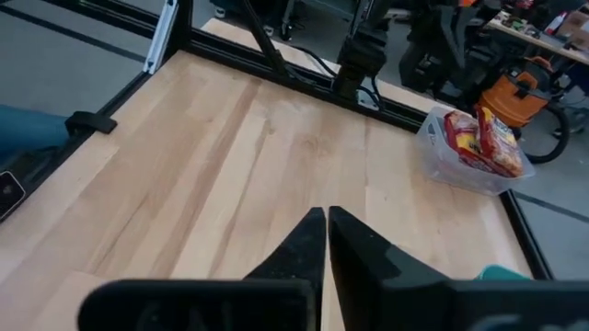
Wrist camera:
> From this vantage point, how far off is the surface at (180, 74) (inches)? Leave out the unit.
21.9
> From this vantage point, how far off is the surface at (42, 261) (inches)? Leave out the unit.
11.7
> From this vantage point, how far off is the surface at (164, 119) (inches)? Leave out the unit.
18.5
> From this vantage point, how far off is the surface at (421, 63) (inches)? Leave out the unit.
101.9
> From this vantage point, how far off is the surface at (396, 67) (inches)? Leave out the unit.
115.1
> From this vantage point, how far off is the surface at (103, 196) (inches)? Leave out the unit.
14.1
